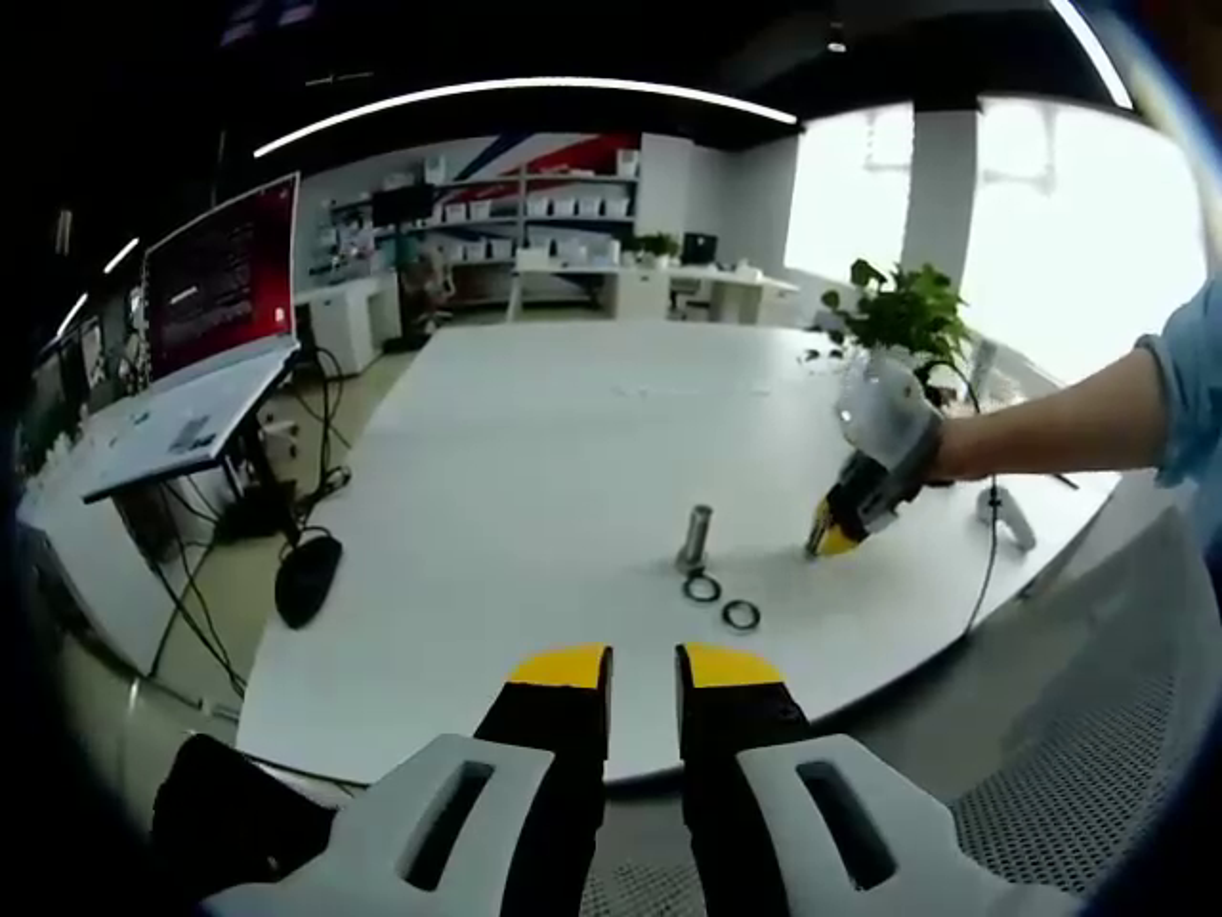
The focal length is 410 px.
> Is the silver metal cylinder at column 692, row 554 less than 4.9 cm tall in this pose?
No
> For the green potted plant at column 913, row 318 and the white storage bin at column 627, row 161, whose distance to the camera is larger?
Comparing the white storage bin at column 627, row 161 and the green potted plant at column 913, row 318, the more distant object is the white storage bin.
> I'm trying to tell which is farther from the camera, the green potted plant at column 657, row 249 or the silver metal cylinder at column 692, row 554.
Of the green potted plant at column 657, row 249 and the silver metal cylinder at column 692, row 554, the more distant from the viewpoint is the green potted plant.
